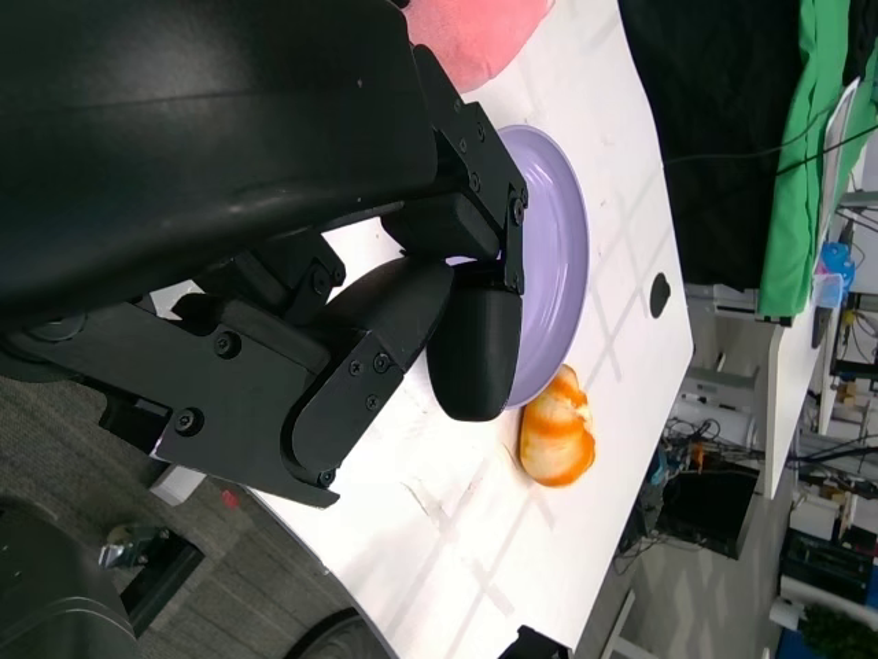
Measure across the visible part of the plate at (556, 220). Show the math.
Real size ≈ 20.1 cm
Edges: (542, 133), (549, 382)
Size in the image = sqrt((549 - 542)^2 + (382 - 133)^2) = 249 px
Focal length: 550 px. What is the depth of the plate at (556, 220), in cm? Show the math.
Depth = focal length * real size / size in the image = 550 * 20.1 / 249 = 44.4 cm
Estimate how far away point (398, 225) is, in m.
0.135
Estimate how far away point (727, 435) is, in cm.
257.4
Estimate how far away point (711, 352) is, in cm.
335.8
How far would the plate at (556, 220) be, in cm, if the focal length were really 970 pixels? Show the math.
Depth = focal length * real size / size in the image = 970 * 20.1 / 249 = 78.3 cm
